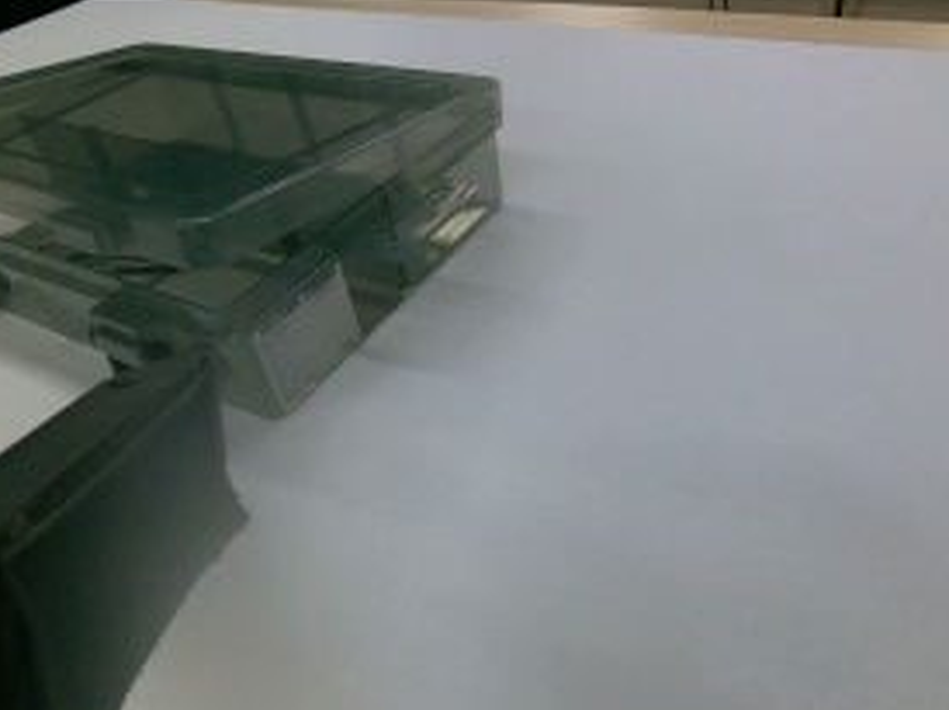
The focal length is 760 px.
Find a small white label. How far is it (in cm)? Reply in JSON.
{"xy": [306, 337], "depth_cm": 20.6}
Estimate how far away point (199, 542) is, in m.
0.087
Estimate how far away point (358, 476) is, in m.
0.191
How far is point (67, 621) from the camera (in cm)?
6.2
